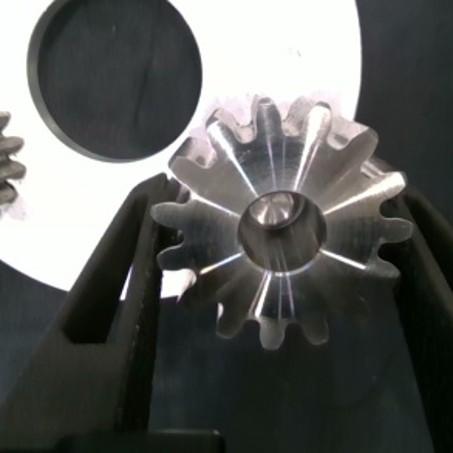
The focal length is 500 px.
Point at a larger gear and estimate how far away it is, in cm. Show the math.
Position in the image: (285, 228)
Opposite edges: (207, 303), (367, 129)
Size in pixels = sqrt((367 - 207)^2 + (303 - 129)^2) = 236 px
True size ≈ 4.5 cm
Distance from the camera = focal length * true size / size in pixels = 500 * 4.5 / 236 = 9.5 cm
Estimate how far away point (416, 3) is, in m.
0.14
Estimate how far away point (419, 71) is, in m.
0.14
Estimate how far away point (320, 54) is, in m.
0.14
